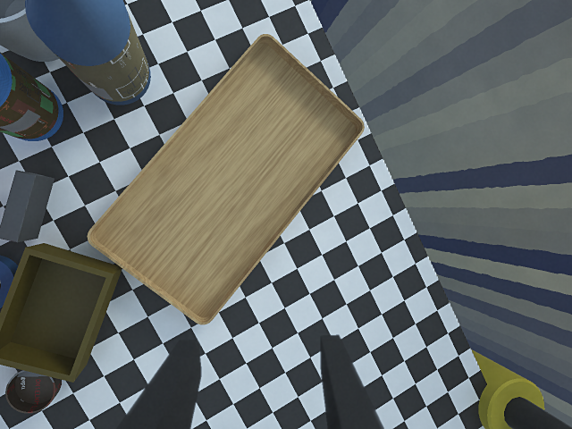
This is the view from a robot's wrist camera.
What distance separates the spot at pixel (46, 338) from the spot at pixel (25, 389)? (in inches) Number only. 2.3
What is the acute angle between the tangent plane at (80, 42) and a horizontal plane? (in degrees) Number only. 63
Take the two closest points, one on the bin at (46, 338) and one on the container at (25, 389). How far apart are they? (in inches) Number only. 0.3
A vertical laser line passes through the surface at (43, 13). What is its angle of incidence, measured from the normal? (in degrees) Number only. 63
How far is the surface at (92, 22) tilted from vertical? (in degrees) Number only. 27
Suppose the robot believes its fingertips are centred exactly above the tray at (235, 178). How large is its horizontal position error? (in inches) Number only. 3.4
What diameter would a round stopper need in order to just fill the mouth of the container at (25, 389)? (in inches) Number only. 1.7
